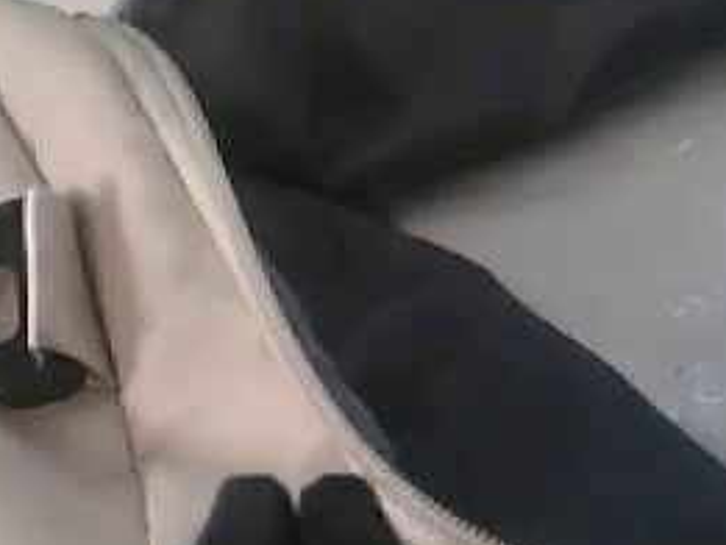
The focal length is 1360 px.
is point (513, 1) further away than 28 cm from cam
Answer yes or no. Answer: Yes
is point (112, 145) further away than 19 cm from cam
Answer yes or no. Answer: Yes
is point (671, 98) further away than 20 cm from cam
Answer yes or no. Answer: Yes
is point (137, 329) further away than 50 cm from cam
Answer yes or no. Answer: No
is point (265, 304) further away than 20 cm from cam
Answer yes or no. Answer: Yes
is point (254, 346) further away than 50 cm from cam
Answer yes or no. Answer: No
